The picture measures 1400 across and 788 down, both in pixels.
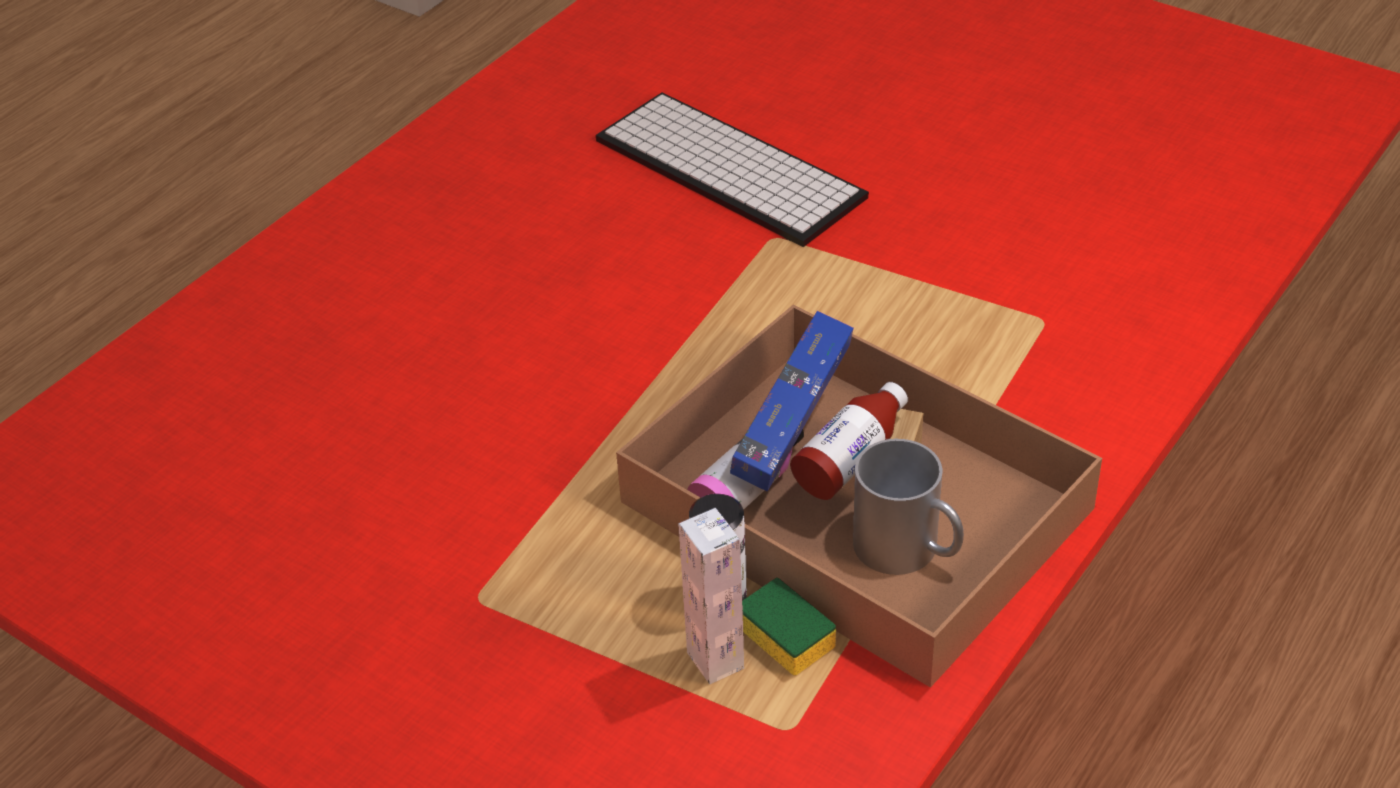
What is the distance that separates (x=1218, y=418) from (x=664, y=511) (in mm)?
1452

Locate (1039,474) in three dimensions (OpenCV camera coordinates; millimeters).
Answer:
(361, 86, 1952)

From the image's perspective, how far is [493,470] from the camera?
200.6 cm

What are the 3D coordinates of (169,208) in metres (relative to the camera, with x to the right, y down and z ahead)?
(-1.035, -0.362, 3.586)

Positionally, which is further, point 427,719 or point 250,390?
point 250,390

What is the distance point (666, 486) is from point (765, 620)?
0.184 meters

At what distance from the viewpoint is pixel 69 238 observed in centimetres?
352.7

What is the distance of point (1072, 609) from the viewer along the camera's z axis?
276.4 centimetres

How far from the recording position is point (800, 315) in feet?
6.795

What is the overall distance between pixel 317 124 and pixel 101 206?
465 millimetres

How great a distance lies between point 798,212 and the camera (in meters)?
2.294

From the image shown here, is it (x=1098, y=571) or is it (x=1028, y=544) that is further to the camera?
(x=1098, y=571)

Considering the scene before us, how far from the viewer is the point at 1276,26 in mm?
3914

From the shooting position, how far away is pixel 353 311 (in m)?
2.212

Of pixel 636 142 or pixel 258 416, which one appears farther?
pixel 636 142

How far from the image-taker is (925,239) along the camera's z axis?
227.3 cm

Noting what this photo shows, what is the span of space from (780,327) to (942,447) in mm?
228
